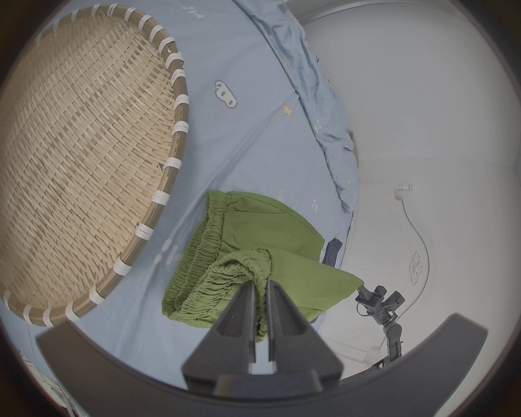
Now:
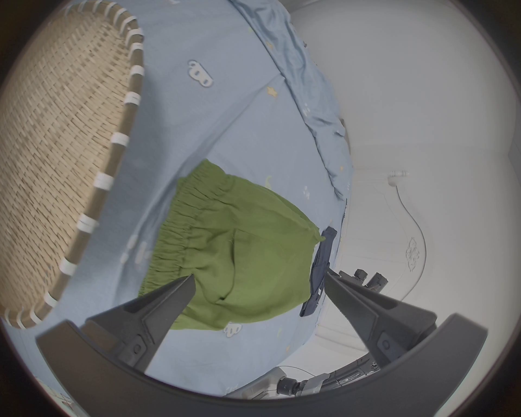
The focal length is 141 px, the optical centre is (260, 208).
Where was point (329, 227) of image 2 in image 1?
[334, 239]
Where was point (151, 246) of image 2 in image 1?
[181, 249]
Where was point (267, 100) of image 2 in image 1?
[283, 119]
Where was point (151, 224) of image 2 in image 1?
[183, 231]
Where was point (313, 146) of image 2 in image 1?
[323, 160]
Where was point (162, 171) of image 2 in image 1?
[195, 185]
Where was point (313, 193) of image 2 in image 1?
[321, 205]
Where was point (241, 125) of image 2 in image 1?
[261, 143]
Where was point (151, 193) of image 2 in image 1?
[184, 203]
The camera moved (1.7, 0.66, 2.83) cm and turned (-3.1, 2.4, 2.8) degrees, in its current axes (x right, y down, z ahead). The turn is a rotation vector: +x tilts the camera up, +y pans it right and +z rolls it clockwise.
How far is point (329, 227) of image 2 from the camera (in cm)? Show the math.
In image 1: (334, 239)
Lens distortion: too large to triangulate
Depth by eye ≈ 64.8 cm
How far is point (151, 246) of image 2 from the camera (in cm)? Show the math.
In image 1: (181, 249)
Lens distortion: too large to triangulate
Depth by eye ≈ 12.8 cm
